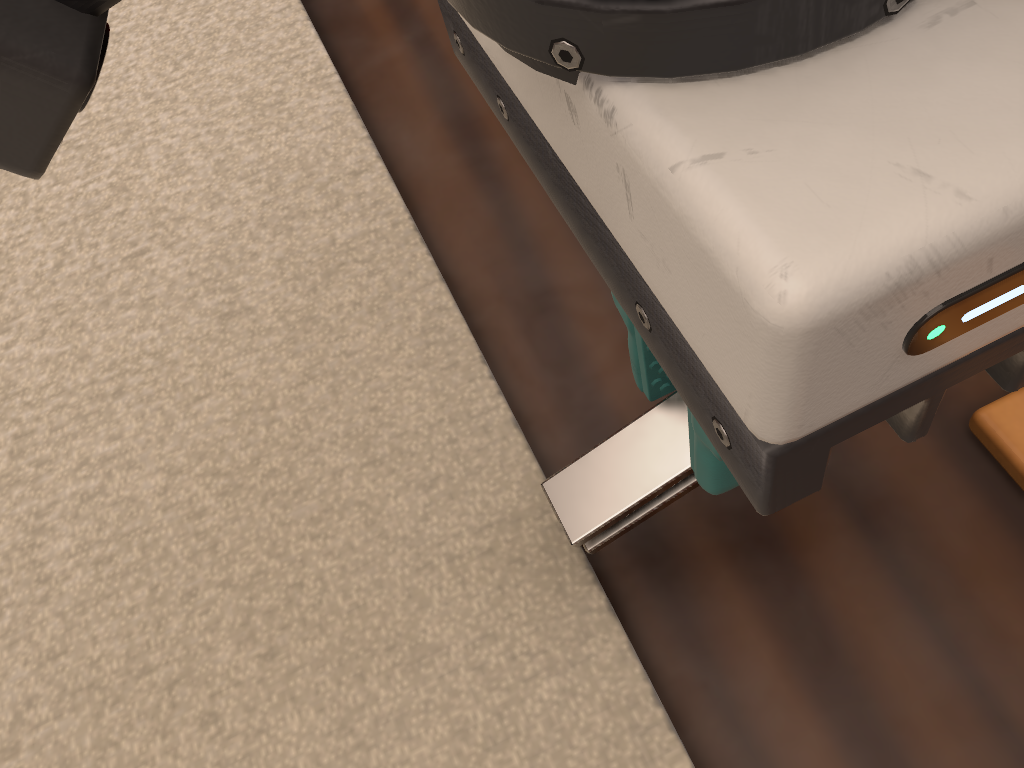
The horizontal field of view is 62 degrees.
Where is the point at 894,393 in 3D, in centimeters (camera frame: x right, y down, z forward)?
(4.3, 0.1, 9.4)

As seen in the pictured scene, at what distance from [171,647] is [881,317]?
0.234 meters

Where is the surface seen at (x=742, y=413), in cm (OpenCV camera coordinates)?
(2.5, 0.3, 9.2)

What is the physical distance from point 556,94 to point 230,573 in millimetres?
202

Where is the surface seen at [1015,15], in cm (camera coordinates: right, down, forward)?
(4.8, -3.5, 8.1)

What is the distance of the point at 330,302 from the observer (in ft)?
0.999

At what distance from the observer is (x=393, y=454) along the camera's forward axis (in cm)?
26.8

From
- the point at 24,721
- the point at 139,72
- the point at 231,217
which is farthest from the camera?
the point at 139,72

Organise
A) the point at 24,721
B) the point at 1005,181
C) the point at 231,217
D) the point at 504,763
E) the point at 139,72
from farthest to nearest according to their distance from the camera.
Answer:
the point at 139,72 → the point at 231,217 → the point at 24,721 → the point at 504,763 → the point at 1005,181

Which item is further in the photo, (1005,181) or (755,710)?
(755,710)

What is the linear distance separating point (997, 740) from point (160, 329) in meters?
0.291

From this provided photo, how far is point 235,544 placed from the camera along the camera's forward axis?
0.862ft

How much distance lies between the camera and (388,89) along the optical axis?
374 millimetres

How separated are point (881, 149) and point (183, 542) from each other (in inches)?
9.65

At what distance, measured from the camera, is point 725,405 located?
10.0cm

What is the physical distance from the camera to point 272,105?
367 mm

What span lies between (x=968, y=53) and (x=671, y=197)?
3.0cm

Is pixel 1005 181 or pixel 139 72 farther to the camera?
pixel 139 72

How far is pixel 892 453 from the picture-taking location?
0.812 feet

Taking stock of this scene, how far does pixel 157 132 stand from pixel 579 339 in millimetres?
219

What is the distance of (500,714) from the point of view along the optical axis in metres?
0.222

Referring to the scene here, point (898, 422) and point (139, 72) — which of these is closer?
point (898, 422)

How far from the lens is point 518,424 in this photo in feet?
0.873
